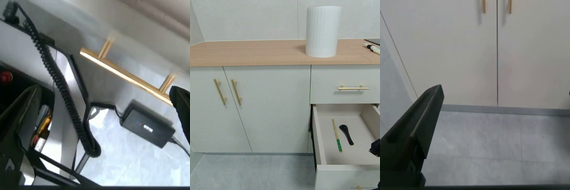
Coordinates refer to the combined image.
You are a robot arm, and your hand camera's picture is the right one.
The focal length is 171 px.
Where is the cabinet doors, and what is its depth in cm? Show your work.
Pixel: (493, 53)
Opposite edges: (398, 53), (496, 53)
Apparent size = 496 - 398 = 98 px
Real size ≈ 41.1 cm
Depth = focal length × real size / apparent size = 171 × 41.1 / 98 = 71.7 cm
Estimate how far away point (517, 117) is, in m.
0.987
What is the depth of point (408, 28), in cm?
62.7
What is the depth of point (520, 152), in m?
0.816
